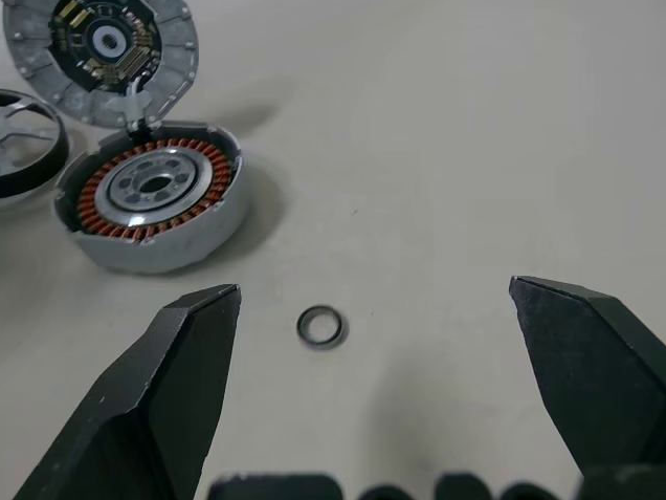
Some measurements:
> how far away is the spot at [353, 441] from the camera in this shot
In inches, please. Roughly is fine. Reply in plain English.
Relative to the camera, the spot at [353, 441] sits at a depth of 6 inches.
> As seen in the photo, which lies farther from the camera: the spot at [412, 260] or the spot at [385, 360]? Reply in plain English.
Given the spot at [412, 260] and the spot at [385, 360], the farther one from the lens is the spot at [412, 260].
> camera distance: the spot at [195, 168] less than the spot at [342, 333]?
no
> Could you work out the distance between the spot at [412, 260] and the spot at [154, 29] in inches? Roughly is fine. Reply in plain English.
The segment joining the spot at [412, 260] and the spot at [154, 29] has a length of 7 inches.
